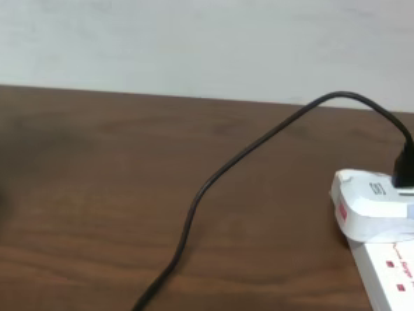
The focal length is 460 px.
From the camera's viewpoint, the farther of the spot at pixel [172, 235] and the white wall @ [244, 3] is the white wall @ [244, 3].
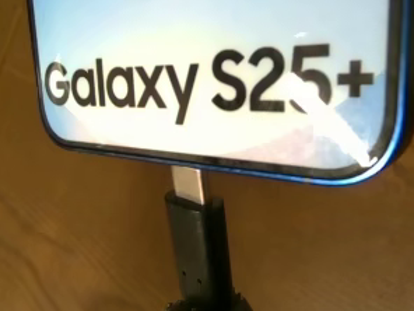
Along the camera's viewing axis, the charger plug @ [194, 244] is 87 millimetres out.
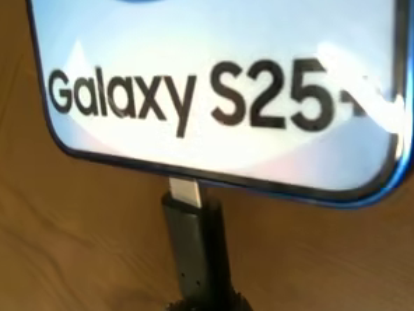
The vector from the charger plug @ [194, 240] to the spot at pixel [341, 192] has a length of 34 millimetres.
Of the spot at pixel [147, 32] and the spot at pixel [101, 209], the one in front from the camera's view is the spot at pixel [147, 32].
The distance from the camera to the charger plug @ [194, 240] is 86 millimetres.
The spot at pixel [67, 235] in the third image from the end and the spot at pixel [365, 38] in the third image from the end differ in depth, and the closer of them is the spot at pixel [67, 235] in the third image from the end.
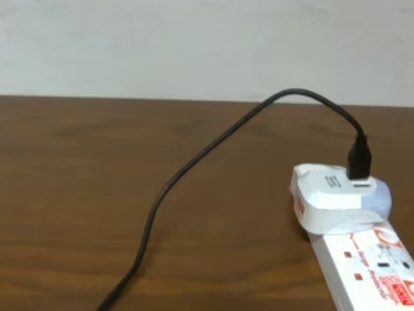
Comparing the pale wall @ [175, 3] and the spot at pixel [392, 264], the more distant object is the pale wall @ [175, 3].
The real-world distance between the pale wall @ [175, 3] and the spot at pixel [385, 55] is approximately 283 millimetres.
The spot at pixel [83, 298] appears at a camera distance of 310 millimetres.
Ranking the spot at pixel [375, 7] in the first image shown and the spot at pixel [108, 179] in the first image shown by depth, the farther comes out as the spot at pixel [375, 7] in the first image shown.
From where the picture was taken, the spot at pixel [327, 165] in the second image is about 64 millimetres away.
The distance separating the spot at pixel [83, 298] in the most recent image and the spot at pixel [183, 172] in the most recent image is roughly 165 millimetres.
